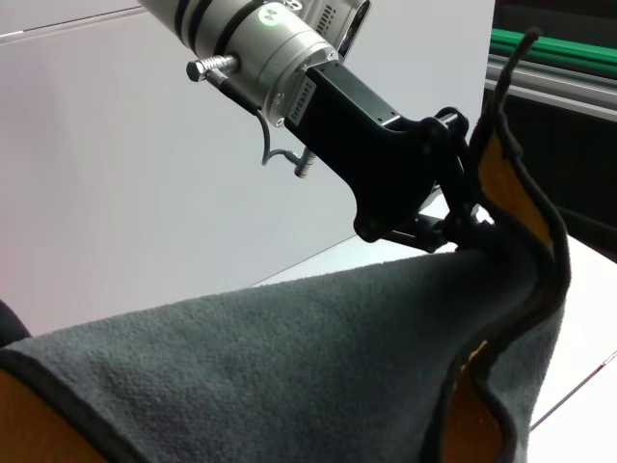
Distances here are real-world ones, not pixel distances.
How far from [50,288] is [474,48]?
684 mm

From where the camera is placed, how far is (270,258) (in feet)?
2.749

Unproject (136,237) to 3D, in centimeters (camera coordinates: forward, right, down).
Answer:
(68.7, -20.9, 0.5)

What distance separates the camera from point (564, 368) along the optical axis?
0.748 m

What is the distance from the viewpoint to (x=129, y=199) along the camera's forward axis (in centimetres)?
65.9

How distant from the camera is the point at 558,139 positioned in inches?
73.21

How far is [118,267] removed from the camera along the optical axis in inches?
27.18

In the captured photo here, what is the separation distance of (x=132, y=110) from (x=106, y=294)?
0.224 meters

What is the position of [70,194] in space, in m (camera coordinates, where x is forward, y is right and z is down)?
(0.613, -0.254, -0.041)

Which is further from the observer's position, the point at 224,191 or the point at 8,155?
the point at 224,191

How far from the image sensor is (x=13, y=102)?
1.766 ft

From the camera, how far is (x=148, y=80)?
24.14 inches

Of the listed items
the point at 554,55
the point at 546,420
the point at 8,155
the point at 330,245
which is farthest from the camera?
the point at 554,55

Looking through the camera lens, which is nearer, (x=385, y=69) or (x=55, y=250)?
(x=55, y=250)

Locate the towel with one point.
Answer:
(289, 367)

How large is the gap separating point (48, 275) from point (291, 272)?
0.333 m

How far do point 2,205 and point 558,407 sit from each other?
0.653 metres

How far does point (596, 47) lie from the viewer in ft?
5.472
